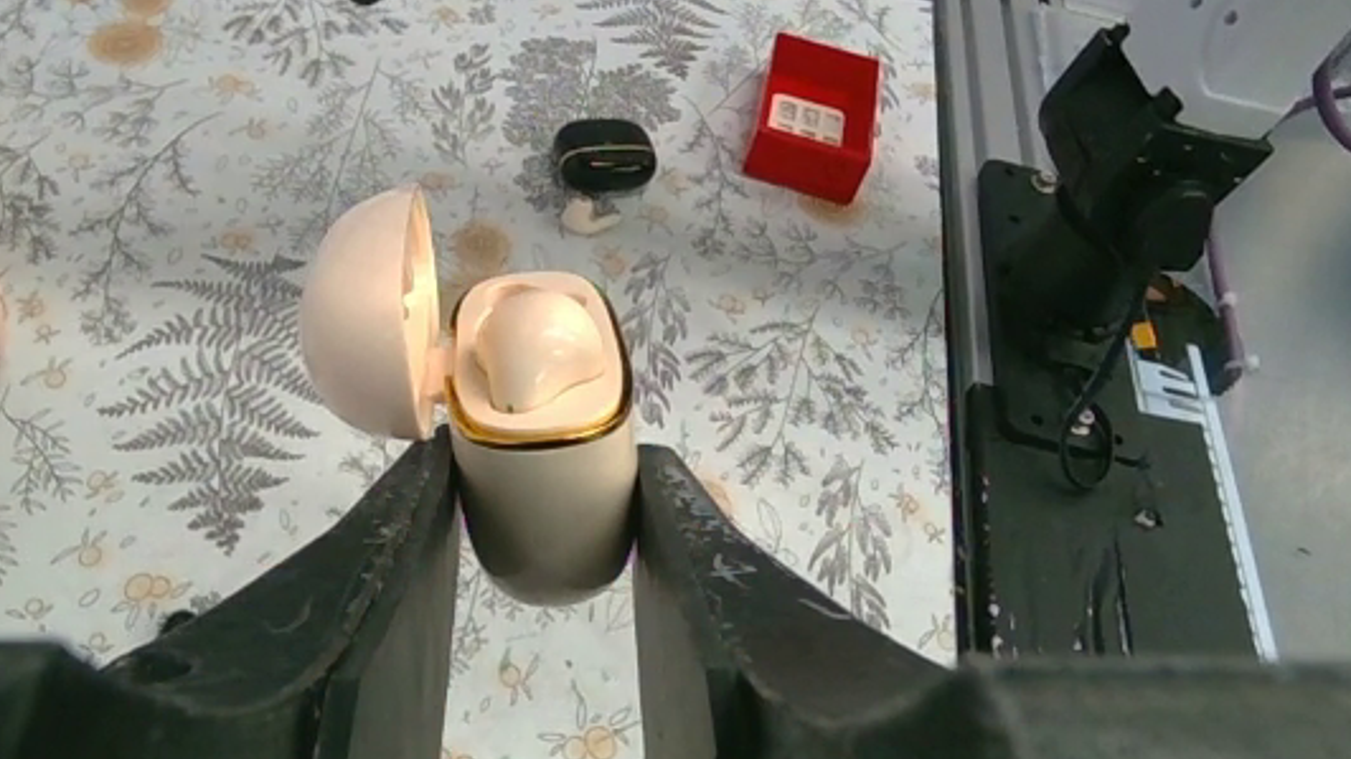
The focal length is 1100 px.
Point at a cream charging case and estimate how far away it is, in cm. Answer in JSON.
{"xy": [526, 376], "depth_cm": 12.4}
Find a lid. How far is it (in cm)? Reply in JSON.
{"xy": [369, 300], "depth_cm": 11.9}
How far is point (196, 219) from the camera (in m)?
0.536
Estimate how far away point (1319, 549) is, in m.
0.508
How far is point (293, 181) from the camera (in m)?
0.561
